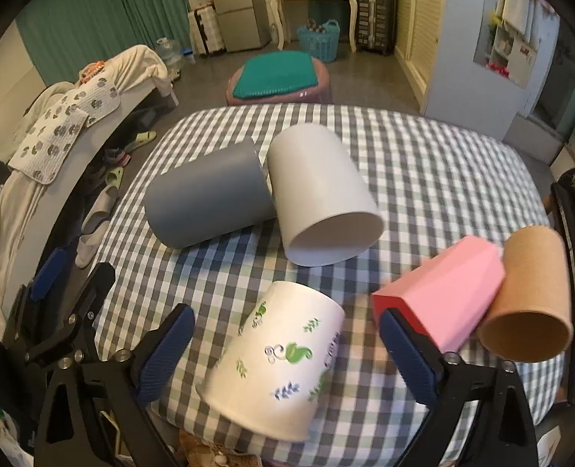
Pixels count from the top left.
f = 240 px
Query: What is the depth value of the surface at (x=150, y=320)?
(A) 0.179 metres
(B) 0.123 metres
Result: (A)
Query: What is the depth value of the surface at (x=197, y=58)?
(A) 1.078 metres
(B) 2.122 metres
Result: (B)
Query: What is the depth value of the surface at (x=200, y=428)?
(A) 0.477 metres
(B) 0.126 metres
(C) 0.245 metres
Result: (B)
Query: What is the depth value of the surface at (x=173, y=99)?
(A) 0.950 metres
(B) 1.345 metres
(C) 0.671 metres
Result: (B)
Query: What is the depth value of the surface at (x=195, y=395)?
(A) 0.142 metres
(B) 0.081 metres
(C) 0.249 metres
Result: (A)
Query: What is the depth value of the surface at (x=176, y=169)?
(A) 0.175 metres
(B) 0.270 metres
Result: (A)
Query: What's the z-distance of the surface at (x=322, y=180) from the camera?
(A) 0.088 metres
(B) 0.144 metres
Result: (B)
